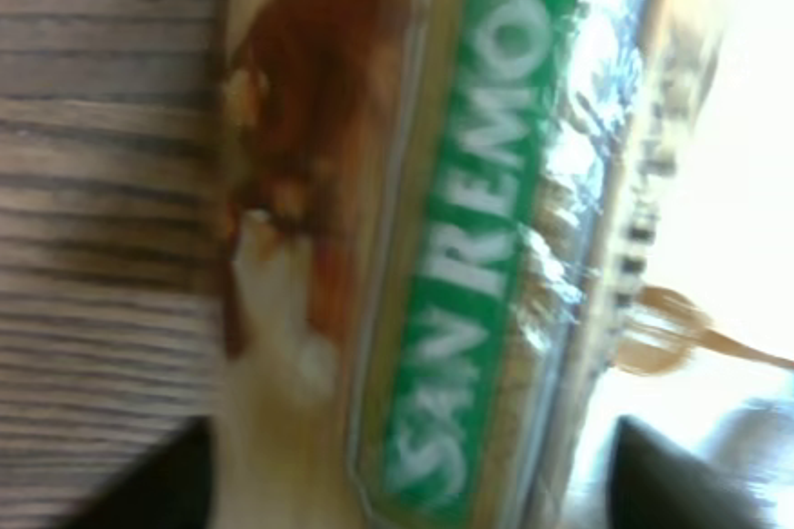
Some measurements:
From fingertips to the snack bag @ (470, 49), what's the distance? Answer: 63 mm
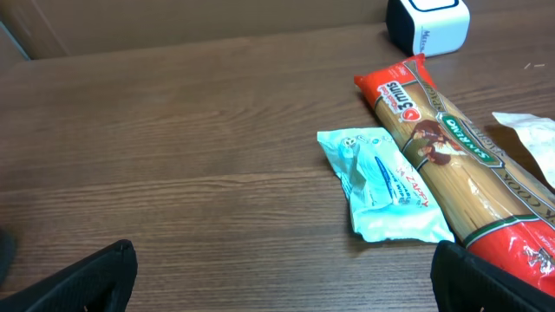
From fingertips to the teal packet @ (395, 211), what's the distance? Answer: 171 mm
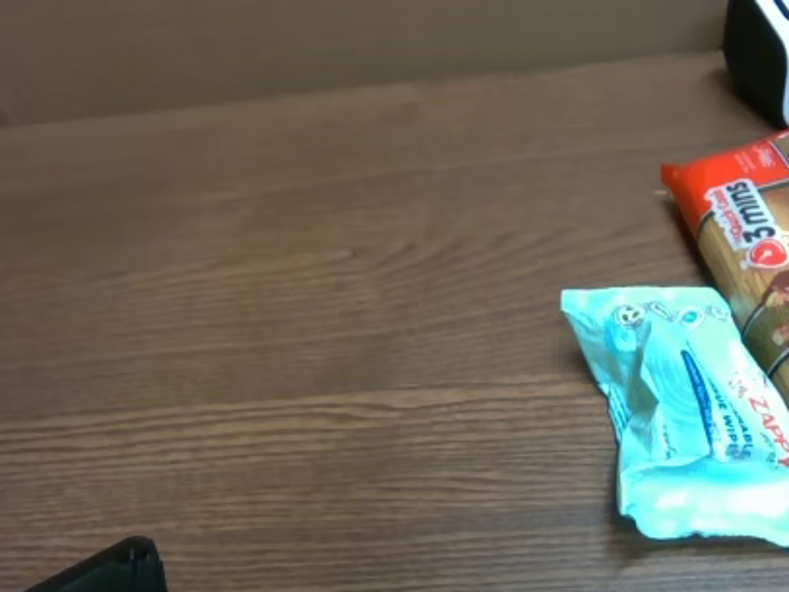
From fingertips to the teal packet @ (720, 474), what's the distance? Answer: 167 mm
